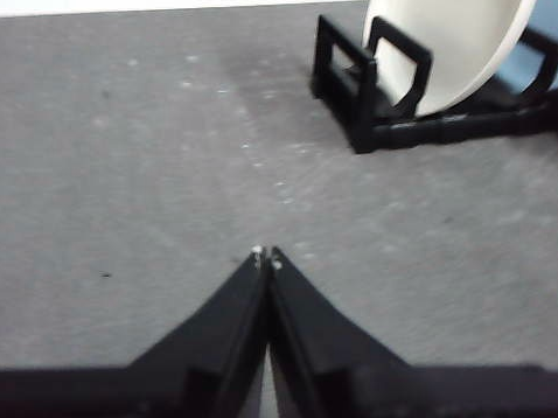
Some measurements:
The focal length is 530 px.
### Side of the rack at x=375, y=100 with respect to the end effector: left or right?
1: left
2: right
2

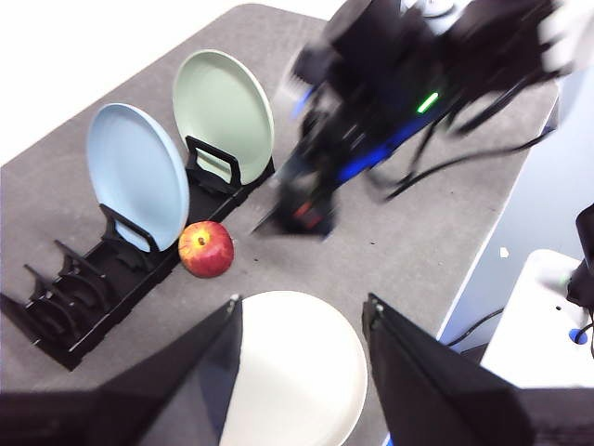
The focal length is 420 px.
### Side of the apple at x=206, y=250 with respect to the end effector: left or right?
1: left
2: right
1

